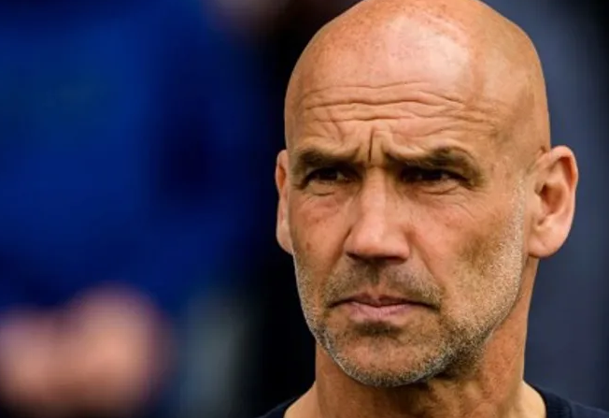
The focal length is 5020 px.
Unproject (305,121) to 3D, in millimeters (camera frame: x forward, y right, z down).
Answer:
(7052, 2, -123)

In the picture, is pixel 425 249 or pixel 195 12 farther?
pixel 195 12

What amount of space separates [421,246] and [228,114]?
20.5ft

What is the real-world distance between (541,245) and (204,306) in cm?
751

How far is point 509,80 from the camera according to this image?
7086 millimetres

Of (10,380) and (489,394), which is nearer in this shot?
(489,394)

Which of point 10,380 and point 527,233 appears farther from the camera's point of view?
point 10,380

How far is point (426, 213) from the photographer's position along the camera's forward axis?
6.91 m

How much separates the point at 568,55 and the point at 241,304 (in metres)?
1.71

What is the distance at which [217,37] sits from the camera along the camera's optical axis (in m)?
13.3

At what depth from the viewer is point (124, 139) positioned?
12.7 metres

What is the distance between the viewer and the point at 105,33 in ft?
42.4

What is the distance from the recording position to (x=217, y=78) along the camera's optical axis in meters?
13.1

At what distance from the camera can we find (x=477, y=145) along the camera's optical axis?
6.97m

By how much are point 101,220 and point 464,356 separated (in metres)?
5.60

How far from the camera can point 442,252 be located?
6.92 metres

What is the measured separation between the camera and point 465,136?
6947mm

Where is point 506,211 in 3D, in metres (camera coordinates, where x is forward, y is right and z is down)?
(7.06, 0.28, 0.00)

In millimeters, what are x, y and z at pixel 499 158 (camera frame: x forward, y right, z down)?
(7032, 273, -71)

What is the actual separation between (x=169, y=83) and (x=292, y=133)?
19.4 feet

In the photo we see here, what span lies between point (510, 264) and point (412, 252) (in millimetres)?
277
